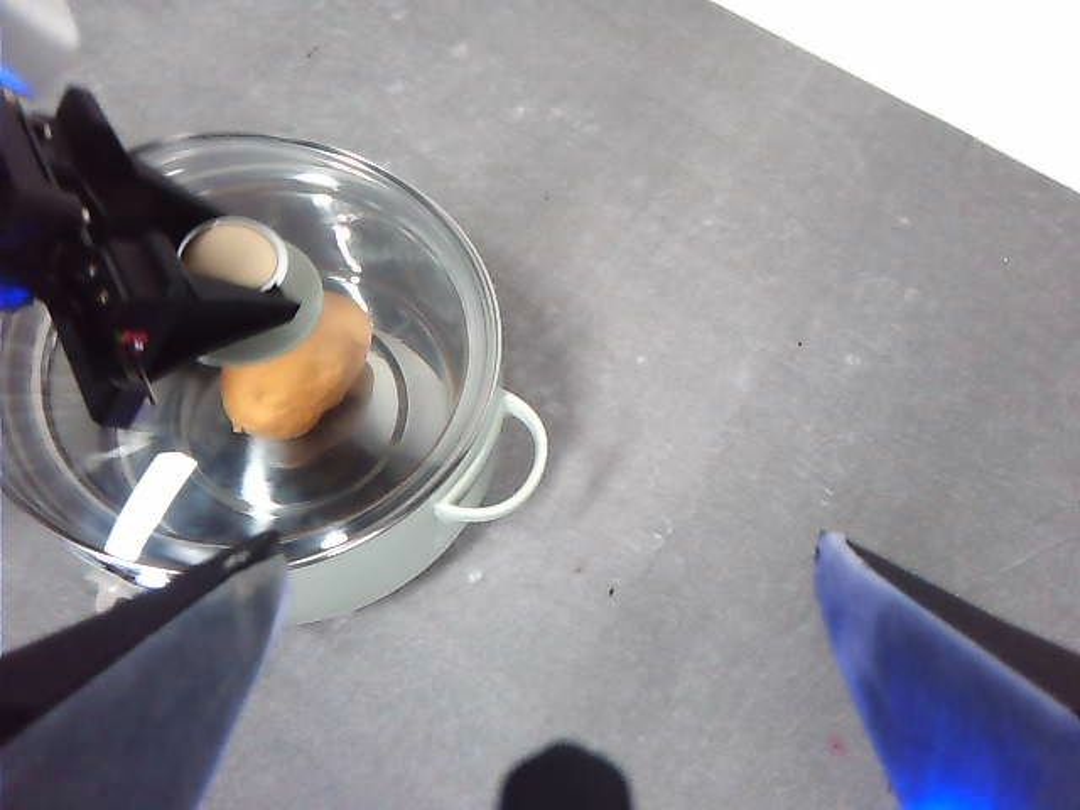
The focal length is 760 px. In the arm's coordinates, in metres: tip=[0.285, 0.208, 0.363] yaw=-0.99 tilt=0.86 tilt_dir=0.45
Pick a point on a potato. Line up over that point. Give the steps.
Potato: pixel (297, 368)
Spot straight below the gripper: (456, 724)
Offset right in the image ≈ -0.100 m
Offset up in the image ≈ 0.164 m
Image right, in the arm's axes = (cos(yaw), sin(yaw)) = (cos(-0.99), sin(-0.99)) = (0.549, -0.836)
Image up, in the arm's axes = (-sin(yaw), cos(yaw)) = (0.836, 0.549)
Move = offset right × image right + offset up × image up = -0.100 × (0.549, -0.836) + 0.164 × (0.836, 0.549) = (0.082, 0.174) m
Goal = tip + move = (0.285, 0.208) + (0.082, 0.174) = (0.367, 0.382) m
Length of the move = √(0.082² + 0.174²) = 0.192 m
Lined up before moving (within 0.02 m)? 0.192 ≥ 0.02, so no
